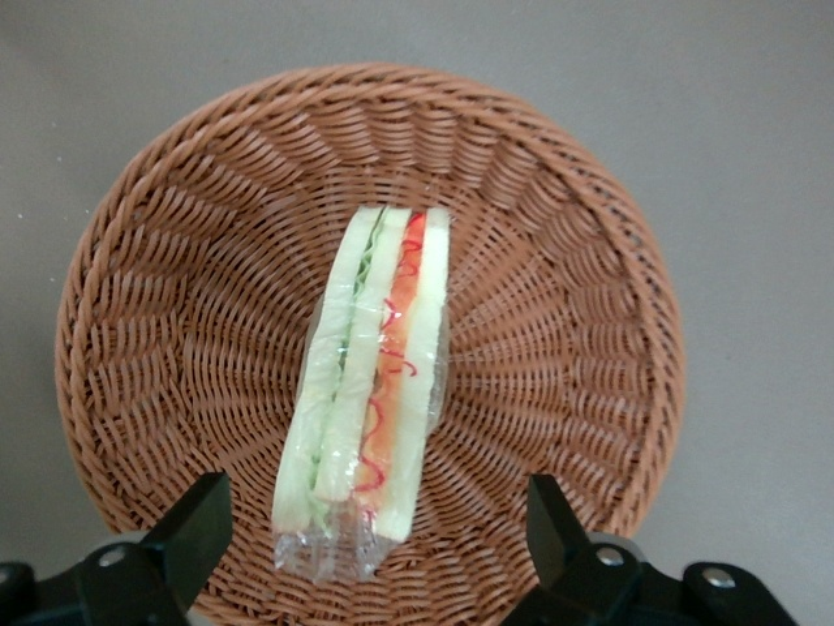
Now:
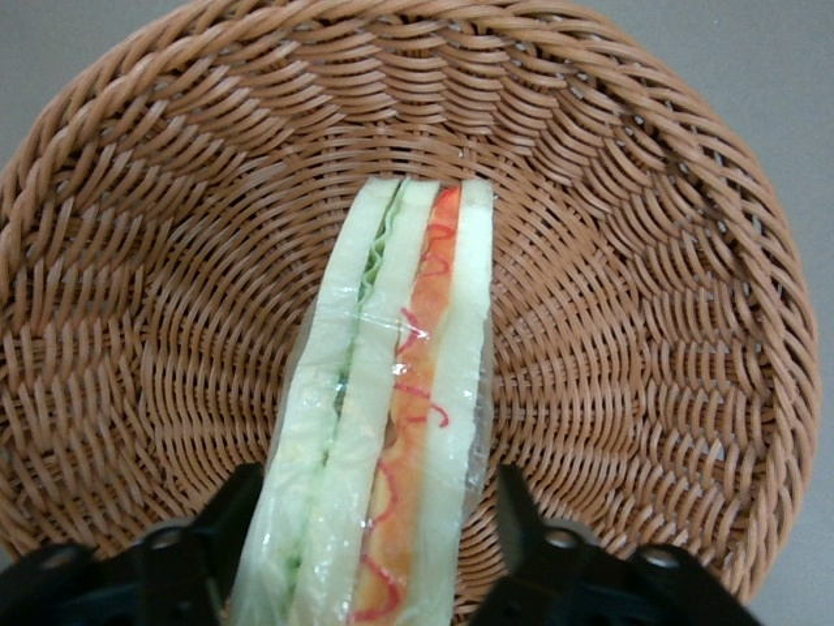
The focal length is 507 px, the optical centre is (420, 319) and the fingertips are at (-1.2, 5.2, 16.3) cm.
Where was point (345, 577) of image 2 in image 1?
[349, 465]
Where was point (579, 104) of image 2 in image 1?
[507, 155]
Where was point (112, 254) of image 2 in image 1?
[166, 266]
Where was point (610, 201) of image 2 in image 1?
[538, 221]
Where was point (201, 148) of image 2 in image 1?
[235, 186]
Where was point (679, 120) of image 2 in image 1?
[575, 167]
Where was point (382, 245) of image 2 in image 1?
[370, 256]
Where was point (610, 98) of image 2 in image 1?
[527, 152]
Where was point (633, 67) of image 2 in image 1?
[541, 132]
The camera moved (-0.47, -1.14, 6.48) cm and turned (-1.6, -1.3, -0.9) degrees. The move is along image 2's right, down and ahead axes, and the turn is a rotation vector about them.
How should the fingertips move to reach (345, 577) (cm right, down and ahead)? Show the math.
In image 1: (349, 465)
Lens distortion: small
Without the rotation = (349, 465) rotated by (1.6, 1.3, 0.9) degrees = (359, 448)
Parallax in y = 448 - 577 = -129 px
Pixels from centre = 448 - 319 = 129 px
Depth = (focal length * move down - pixels from centre * move ahead) / parallax = (507 * (-1.14) - 129 * 6.48) / (-129) = (-577.98 - 835.92) / (-129) = -1413.9 / (-129) = 11.0 cm
Right of the camera = (x - centre x) * depth / focal length = (345 - 420) * 11.0 / 507 = -1.6 cm
Down from the camera = (y - centre y) * depth / focal length = (577 - 319) * 11.0 / 507 = 5.6 cm
From the fingertips = (right, down, depth) - fingertips = (-1.6, 5.6, 11.0) - (-1.2, 5.2, 16.3) = (-0.4, 0.4, -5.3) cm
If I closed now, would that point be between the fingertips? no
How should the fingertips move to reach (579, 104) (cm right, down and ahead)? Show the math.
In image 1: (507, 155)
Lens distortion: small
Without the rotation = (507, 155) rotated by (1.6, 1.3, 0.9) degrees = (522, 140)
Parallax in x = 522 - 579 = -57 px
Pixels from centre = 522 - 420 = 102 px
Depth = (focal length * move right - pixels from centre * move ahead) / parallax = (507 * (-0.47) - 102 * 6.48) / (-57) = (-238.29 - 660.96) / (-57) = -899.25 / (-57) = 15.8 cm
Right of the camera = (x - centre x) * depth / focal length = (579 - 420) * 15.8 / 507 = 5.0 cm
Down from the camera = (y - centre y) * depth / focal length = (104 - 319) * 15.8 / 507 = -6.7 cm
From the fingertips = (right, down, depth) - fingertips = (5.0, -6.7, 15.8) - (-1.2, 5.2, 16.3) = (6.2, -11.9, -0.5) cm
If I closed now, would that point be between the fingertips? no
